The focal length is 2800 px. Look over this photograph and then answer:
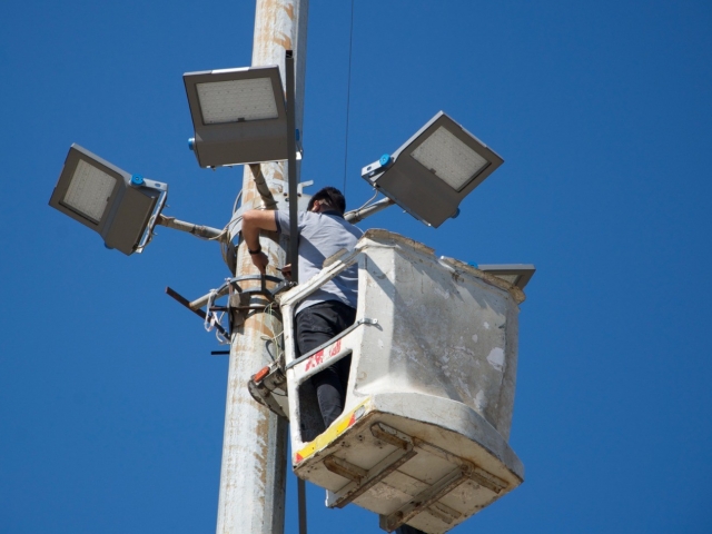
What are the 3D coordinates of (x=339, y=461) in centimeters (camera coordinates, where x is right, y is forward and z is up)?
(-8, 1407, -98)

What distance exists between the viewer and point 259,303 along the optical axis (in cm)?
1718

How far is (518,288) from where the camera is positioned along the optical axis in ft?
51.0

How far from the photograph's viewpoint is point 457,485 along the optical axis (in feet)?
46.8

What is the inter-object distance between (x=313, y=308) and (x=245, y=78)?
1319 millimetres

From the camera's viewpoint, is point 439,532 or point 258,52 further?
point 258,52

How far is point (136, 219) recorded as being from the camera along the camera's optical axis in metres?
17.5

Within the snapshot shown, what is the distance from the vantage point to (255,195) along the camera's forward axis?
18.4 m

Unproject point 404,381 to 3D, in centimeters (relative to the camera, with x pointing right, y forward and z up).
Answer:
(24, 1393, -57)

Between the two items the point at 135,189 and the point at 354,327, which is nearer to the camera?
the point at 354,327

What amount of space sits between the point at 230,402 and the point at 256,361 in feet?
1.47

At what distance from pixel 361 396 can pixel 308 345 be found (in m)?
1.36

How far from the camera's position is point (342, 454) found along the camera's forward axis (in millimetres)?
13899

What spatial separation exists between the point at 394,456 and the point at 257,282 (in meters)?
3.56

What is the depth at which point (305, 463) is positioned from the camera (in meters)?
14.0

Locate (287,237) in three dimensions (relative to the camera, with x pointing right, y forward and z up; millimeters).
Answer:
(-424, 17340, 183)

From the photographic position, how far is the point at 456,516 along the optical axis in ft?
48.5

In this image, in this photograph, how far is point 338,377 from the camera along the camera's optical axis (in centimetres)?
1477

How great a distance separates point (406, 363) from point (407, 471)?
1.85ft

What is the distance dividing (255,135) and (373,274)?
1.51 m
